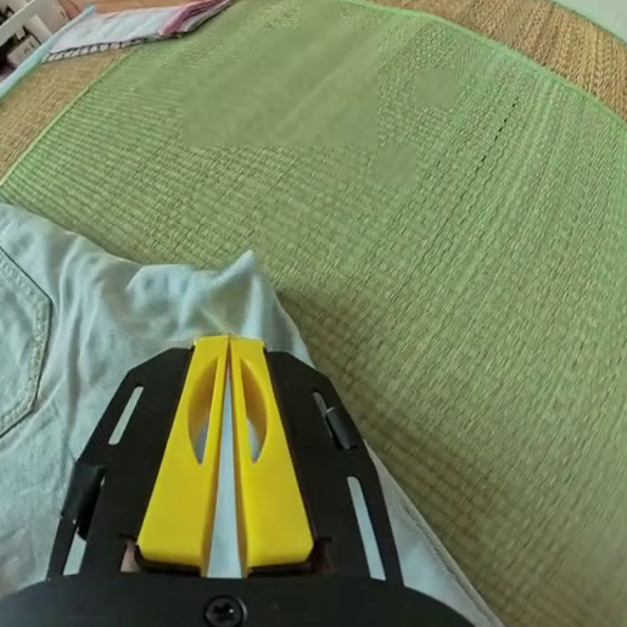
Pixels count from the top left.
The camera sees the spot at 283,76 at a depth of 33.2 cm.
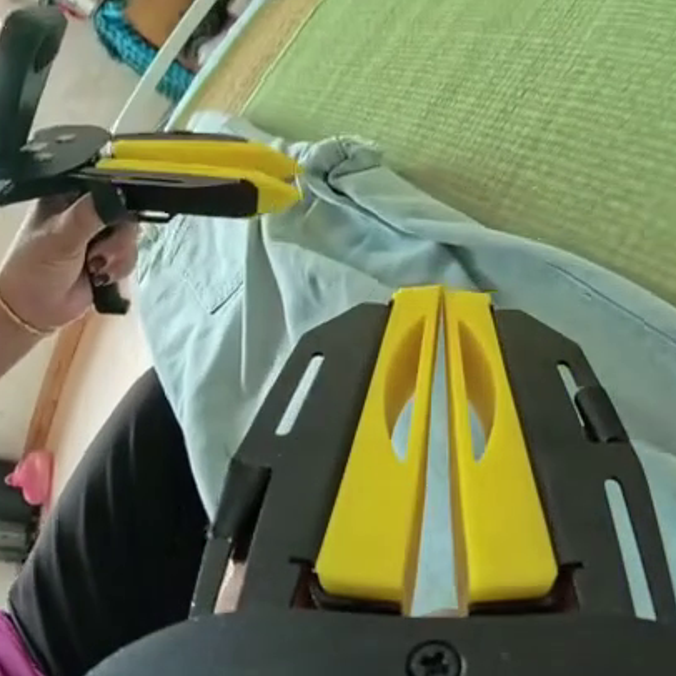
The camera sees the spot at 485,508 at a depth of 6.8 cm.
